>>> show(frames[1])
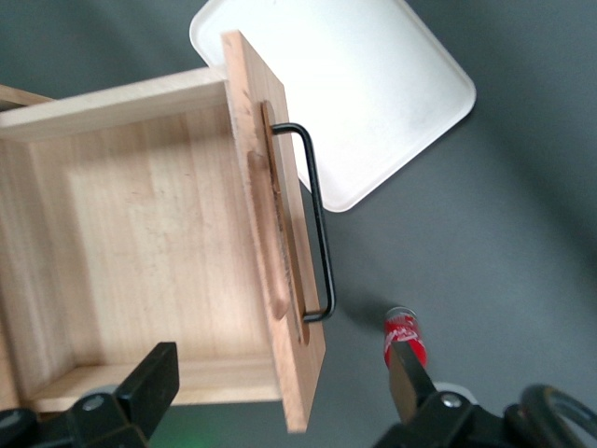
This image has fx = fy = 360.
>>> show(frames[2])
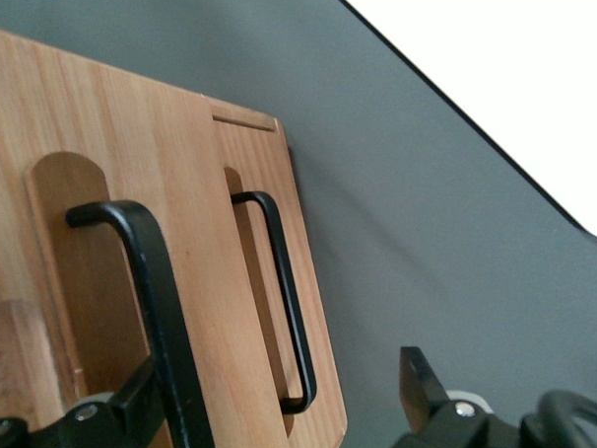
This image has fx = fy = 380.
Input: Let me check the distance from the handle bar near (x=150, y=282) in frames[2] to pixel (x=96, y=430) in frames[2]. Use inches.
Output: 1.8 inches or so.
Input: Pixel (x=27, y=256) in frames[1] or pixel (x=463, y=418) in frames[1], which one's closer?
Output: I'd say pixel (x=463, y=418) in frames[1].
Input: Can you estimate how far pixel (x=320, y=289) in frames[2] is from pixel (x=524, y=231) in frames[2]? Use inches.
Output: Close to 8.0 inches.
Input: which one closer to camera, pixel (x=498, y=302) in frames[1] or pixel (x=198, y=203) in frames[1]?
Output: Pretty sure it's pixel (x=198, y=203) in frames[1].
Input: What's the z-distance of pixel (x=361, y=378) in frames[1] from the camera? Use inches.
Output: 22.9 inches.
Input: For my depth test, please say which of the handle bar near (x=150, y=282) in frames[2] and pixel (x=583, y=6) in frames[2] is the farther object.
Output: Pixel (x=583, y=6) in frames[2] is further away.
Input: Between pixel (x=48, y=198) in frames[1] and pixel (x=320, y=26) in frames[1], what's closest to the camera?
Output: Pixel (x=48, y=198) in frames[1] is nearer the lens.
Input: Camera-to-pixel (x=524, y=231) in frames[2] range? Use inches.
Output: The camera is 12.7 inches from pixel (x=524, y=231) in frames[2].
